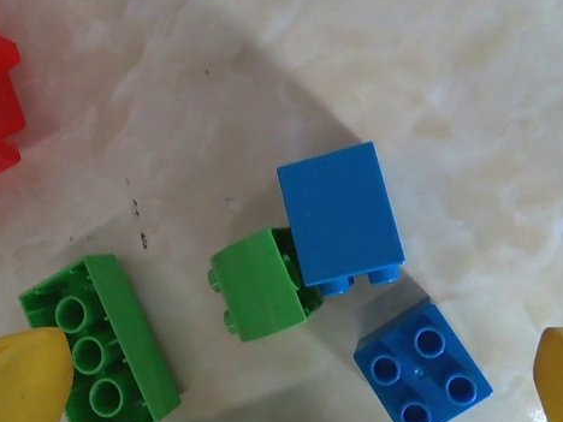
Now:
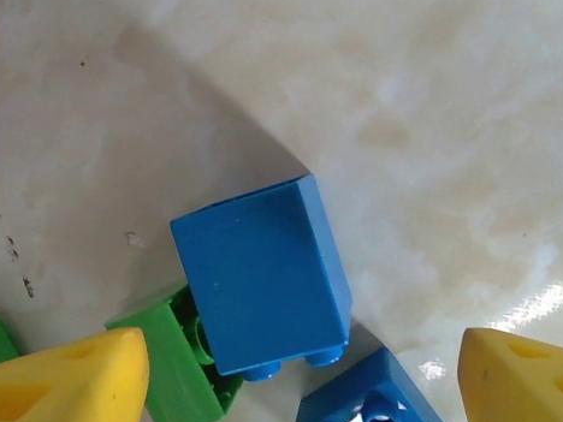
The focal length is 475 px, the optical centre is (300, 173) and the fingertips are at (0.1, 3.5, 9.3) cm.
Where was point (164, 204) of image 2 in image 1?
[258, 177]
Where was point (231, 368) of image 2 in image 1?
[314, 280]
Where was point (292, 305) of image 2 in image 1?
[365, 230]
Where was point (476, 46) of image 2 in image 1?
[504, 66]
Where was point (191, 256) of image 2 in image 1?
[291, 193]
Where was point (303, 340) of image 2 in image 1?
[371, 257]
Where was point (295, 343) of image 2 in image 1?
[364, 258]
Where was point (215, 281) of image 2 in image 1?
[308, 212]
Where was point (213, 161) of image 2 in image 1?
[299, 146]
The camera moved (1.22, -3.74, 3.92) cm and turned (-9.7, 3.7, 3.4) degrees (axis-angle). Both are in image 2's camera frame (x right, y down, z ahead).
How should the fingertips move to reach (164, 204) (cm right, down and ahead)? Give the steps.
Match in image 1: (258, 177)
Lens distortion: small
Without the rotation = (258, 177) rotated by (9.7, -3.7, -3.4) degrees = (224, 99)
Parallax in y = 99 − 204 = -105 px
Pixels from centre = 99 − 173 = -74 px
Depth = (focal length × move down − pixels from centre × move ahead) / parallax = (475 × (-3.74) − (-74) × 3.92) / (-105) = (-1776.5 − (-290.08)) / (-105) = -1486.42 / (-105) = 14.2 cm
Right of the camera = (x − centre x) × depth / focal length = (164 − 300) × 14.2 / 475 = -4.1 cm
Down from the camera = (y − centre y) × depth / focal length = (204 − 173) × 14.2 / 475 = 0.9 cm
From the fingertips = (right, down, depth) − fingertips = (-4.1, 0.9, 14.2) − (0.1, 3.5, 9.3) = (-4.2, -2.6, 4.9) cm
Would closing now pinch that exact spot? no
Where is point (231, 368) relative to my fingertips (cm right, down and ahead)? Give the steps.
Match in image 1: (314, 280)
Lens distortion: small
Without the rotation = (314, 280) rotated by (9.7, -3.7, -3.4) degrees = (287, 198)
Parallax in y = 198 − 368 = -170 px
Pixels from centre = 198 − 173 = 25 px
Depth = (focal length × move down − pixels from centre × move ahead) / parallax = (475 × (-3.74) − 25 × 3.92) / (-170) = (-1776.5 − 98) / (-170) = -1874.5 / (-170) = 11.0 cm
Right of the camera = (x − centre x) × depth / focal length = (231 − 300) × 11.0 / 475 = -1.6 cm
Down from the camera = (y − centre y) × depth / focal length = (368 − 173) × 11.0 / 475 = 4.5 cm
From the fingertips = (right, down, depth) − fingertips = (-1.6, 4.5, 11.0) − (0.1, 3.5, 9.3) = (-1.7, 1.0, 1.7) cm
Would closing now pinch that exact spot? maybe
